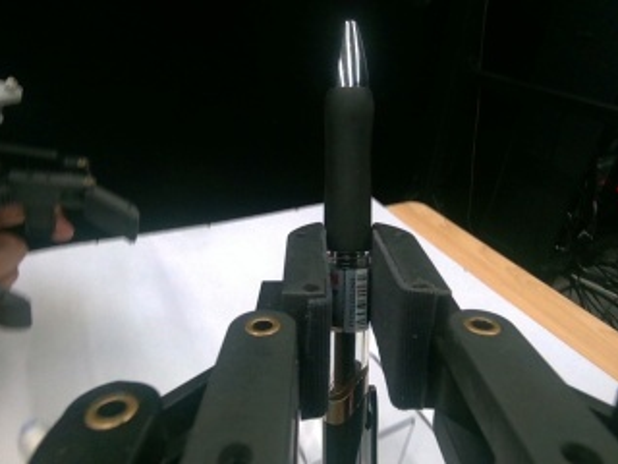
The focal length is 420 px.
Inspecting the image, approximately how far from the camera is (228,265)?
0.46 meters

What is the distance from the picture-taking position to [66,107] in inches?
29.50

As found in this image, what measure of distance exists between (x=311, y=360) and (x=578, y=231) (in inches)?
75.45

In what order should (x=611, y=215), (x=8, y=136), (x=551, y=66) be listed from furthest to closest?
1. (x=611, y=215)
2. (x=551, y=66)
3. (x=8, y=136)

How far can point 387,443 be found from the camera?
200 millimetres

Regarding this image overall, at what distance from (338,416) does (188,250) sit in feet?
1.34

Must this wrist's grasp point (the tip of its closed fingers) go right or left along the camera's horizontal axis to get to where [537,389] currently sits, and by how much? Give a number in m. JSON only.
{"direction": "right", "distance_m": 0.022}

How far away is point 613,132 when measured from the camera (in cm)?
163.0

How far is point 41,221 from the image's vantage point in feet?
0.89

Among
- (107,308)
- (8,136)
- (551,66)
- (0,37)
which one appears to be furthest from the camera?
(551,66)

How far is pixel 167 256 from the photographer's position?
46.2 centimetres

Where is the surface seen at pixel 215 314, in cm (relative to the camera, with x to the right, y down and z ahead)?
(-8.8, 7.7, 39.1)

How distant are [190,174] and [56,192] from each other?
2.228ft

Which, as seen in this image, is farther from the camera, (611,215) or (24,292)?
(611,215)

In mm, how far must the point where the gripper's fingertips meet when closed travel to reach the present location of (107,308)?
338

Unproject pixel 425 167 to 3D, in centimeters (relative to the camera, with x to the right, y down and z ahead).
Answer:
(39.9, -22.1, 144.0)

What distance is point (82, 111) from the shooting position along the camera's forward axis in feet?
2.50

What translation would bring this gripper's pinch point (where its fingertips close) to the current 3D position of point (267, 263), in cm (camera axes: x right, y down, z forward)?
(-5.4, 2.9, 35.7)

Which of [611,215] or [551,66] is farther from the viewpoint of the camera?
[611,215]

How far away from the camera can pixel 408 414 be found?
206 mm

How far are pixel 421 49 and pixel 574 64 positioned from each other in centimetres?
49.3

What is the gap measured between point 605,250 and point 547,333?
5.980 ft

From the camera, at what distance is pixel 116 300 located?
1.286 ft

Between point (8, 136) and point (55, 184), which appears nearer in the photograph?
point (55, 184)

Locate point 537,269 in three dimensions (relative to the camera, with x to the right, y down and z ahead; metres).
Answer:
(0.867, 0.143, 1.596)

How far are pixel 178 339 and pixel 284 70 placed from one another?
0.75 meters

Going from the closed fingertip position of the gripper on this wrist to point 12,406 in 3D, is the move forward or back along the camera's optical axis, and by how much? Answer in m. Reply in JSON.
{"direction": "forward", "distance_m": 0.178}
